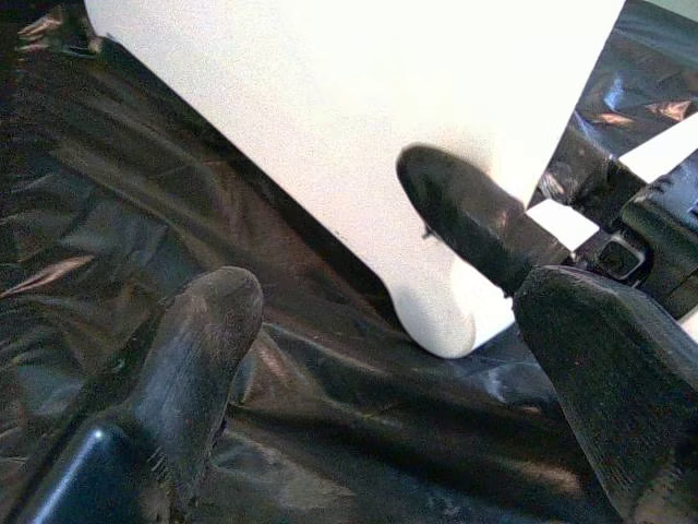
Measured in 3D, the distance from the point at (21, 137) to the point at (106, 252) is 0.167 m.
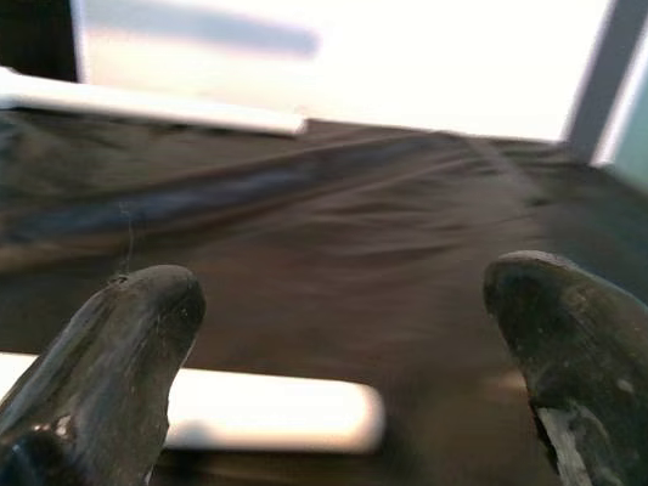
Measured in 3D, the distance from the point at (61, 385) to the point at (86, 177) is 0.397 m.
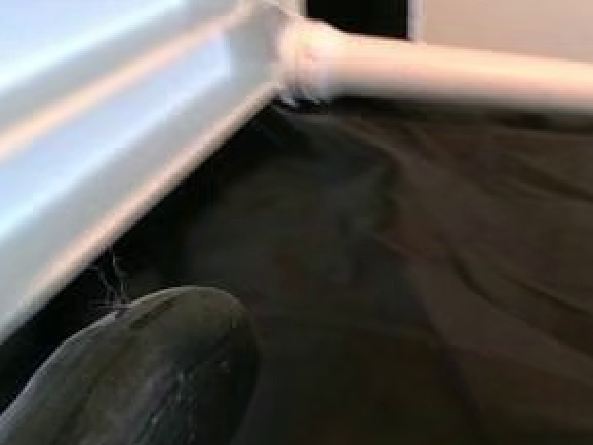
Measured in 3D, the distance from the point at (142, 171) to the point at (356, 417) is 0.146 m.
